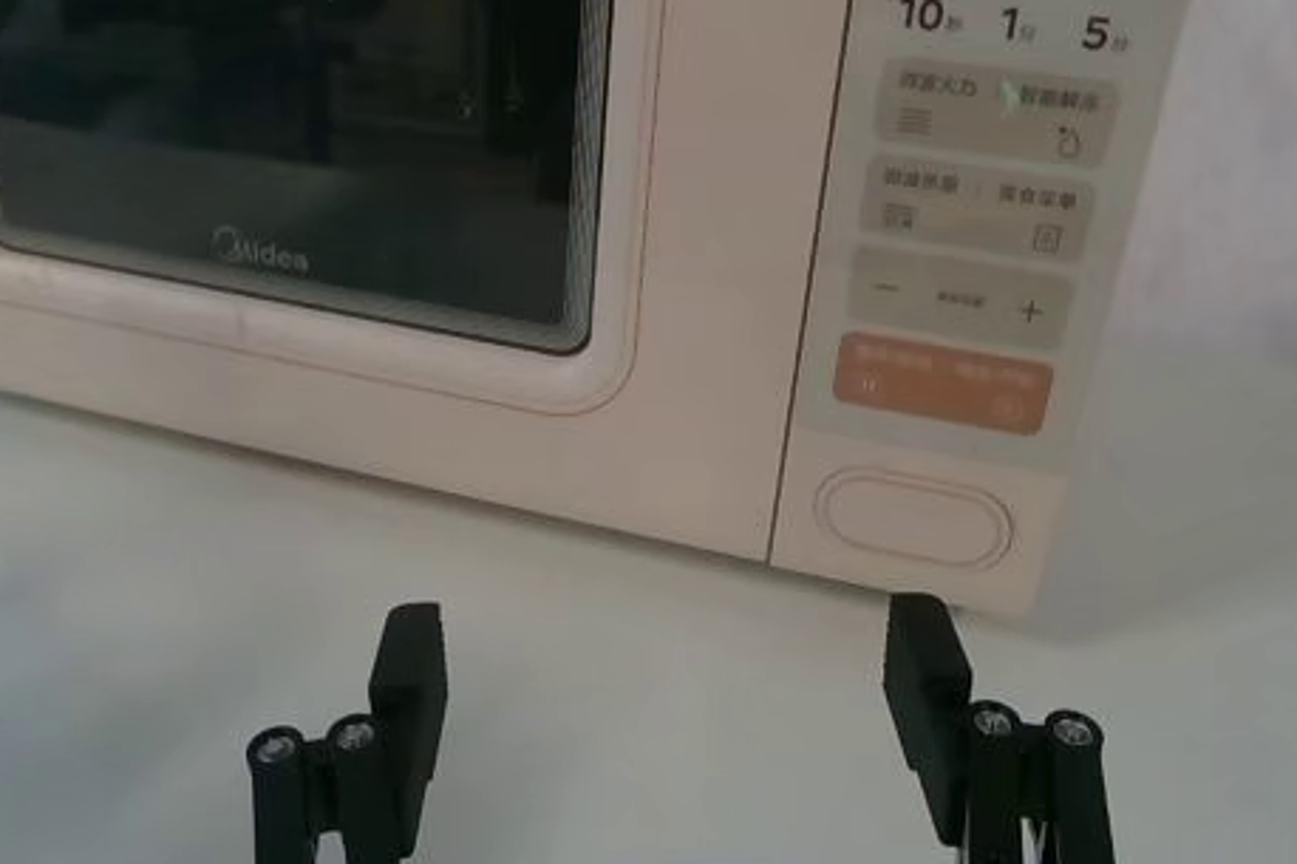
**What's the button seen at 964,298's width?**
About 2.2 cm across.

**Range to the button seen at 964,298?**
I'd say 30.9 cm.

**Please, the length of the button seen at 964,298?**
around 5.9 cm

